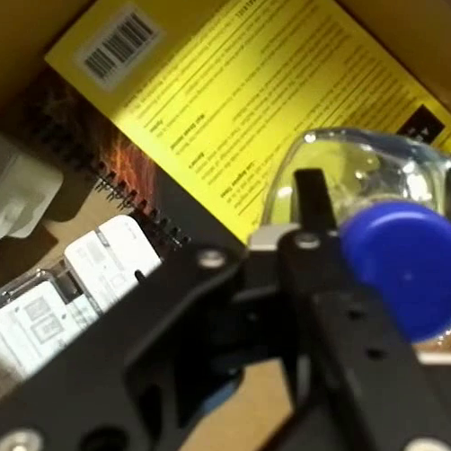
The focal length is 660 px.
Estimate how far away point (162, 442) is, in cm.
10.0
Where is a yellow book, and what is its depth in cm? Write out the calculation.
Position in the image: (217, 55)
Opposite edges: (174, 178), (341, 8)
Size in pixels = sqrt((341 - 174)**2 + (178 - 8)**2) = 238 px
True size ~ 13.3 cm
Depth = focal length * true size / size in pixels = 660 * 13.3 / 238 = 36.9 cm
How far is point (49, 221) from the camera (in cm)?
38.3
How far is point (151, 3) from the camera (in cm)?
36.3
